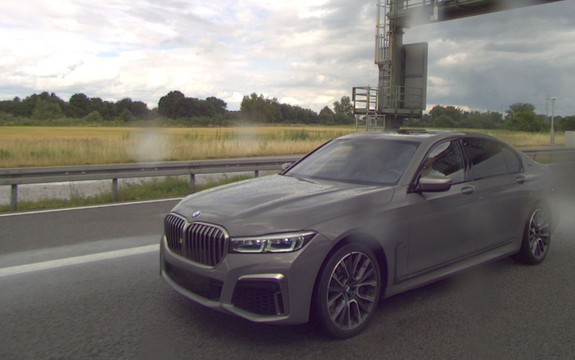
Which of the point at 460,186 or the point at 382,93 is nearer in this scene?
the point at 460,186

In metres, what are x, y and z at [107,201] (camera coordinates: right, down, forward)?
(-3.68, 0.41, 9.82)

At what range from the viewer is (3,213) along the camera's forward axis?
824 centimetres

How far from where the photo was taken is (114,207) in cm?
902

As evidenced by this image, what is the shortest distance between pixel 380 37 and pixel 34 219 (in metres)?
17.7

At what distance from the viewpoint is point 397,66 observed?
22436 mm

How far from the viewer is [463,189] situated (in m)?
4.58

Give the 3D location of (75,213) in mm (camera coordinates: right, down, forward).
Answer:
(-3649, 544, 8262)

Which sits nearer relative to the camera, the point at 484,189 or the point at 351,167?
the point at 484,189

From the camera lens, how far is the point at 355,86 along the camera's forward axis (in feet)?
74.9

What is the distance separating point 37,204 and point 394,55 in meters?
17.2

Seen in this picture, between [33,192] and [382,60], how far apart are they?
15.5 metres

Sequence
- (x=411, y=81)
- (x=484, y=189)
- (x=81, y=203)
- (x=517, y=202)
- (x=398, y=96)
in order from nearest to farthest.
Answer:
(x=484, y=189) < (x=517, y=202) < (x=81, y=203) < (x=398, y=96) < (x=411, y=81)

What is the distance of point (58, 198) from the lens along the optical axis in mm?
10871

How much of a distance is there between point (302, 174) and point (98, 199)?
6976 mm

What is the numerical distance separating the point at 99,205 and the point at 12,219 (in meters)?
1.74

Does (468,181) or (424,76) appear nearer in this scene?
(468,181)

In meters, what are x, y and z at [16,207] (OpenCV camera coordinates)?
(-5.18, 0.49, 9.15)

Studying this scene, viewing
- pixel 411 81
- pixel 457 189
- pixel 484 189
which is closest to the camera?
pixel 457 189

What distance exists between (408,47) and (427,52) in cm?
100

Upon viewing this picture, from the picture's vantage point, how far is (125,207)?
9.17 m

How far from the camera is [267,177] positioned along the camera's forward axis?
4.99 metres

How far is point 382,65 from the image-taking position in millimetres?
22385
